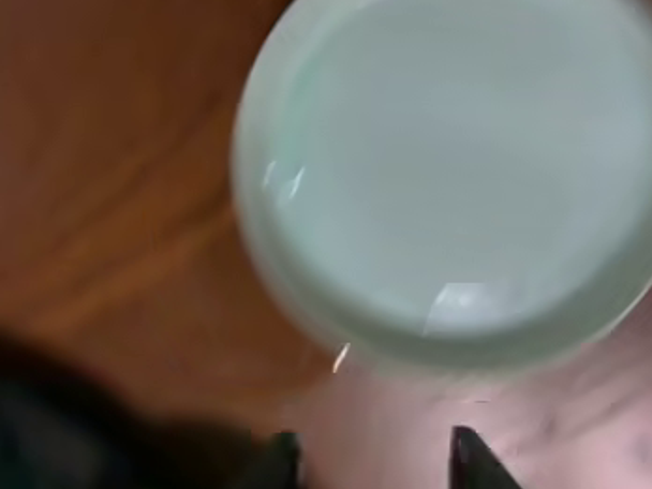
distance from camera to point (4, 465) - 39 centimeters
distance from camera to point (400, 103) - 26 centimeters
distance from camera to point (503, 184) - 26 centimeters
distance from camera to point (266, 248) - 30 centimeters
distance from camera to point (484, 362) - 28 centimeters
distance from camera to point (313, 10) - 26 centimeters
